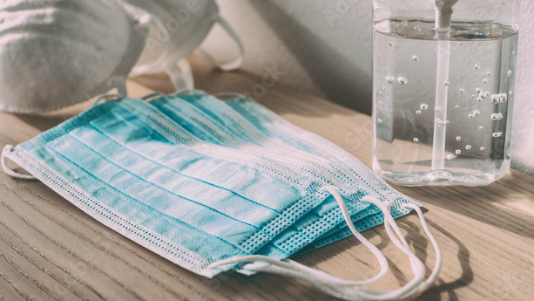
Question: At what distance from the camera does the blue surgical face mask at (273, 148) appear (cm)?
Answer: From the viewpoint of this photo, the blue surgical face mask at (273, 148) is 52.7cm away.

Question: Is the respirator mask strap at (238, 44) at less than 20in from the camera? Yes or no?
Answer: no

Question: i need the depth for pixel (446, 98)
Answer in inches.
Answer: In camera coordinates, pixel (446, 98) has a depth of 18.7in.

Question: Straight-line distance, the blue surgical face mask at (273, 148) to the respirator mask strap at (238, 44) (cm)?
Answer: From the blue surgical face mask at (273, 148) to the respirator mask strap at (238, 44) it is 16.2cm.

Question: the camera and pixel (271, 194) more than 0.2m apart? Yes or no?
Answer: yes

